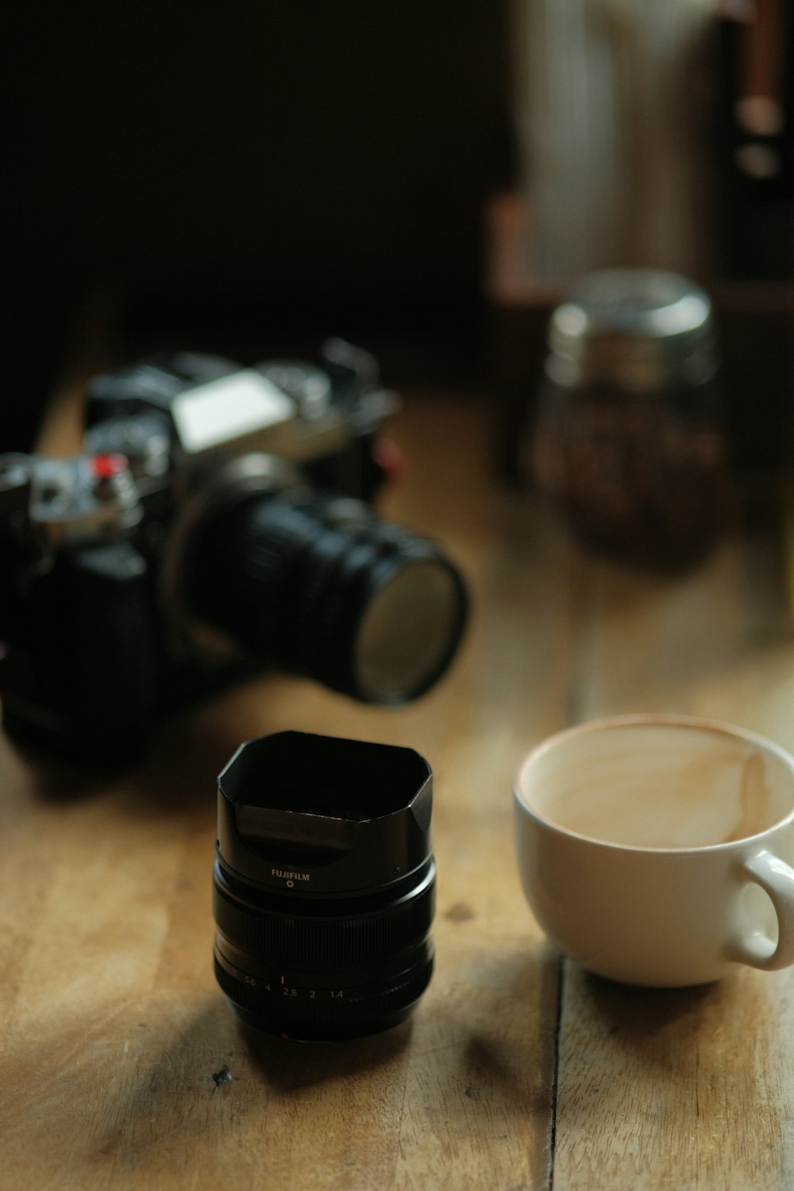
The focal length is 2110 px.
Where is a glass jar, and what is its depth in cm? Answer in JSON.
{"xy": [632, 417], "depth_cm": 89.5}
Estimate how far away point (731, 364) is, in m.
0.952
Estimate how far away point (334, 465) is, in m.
0.855
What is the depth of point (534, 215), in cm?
108.3
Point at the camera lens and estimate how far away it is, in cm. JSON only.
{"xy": [323, 885], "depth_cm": 61.0}
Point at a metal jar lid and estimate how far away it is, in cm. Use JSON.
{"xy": [632, 333], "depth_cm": 87.5}
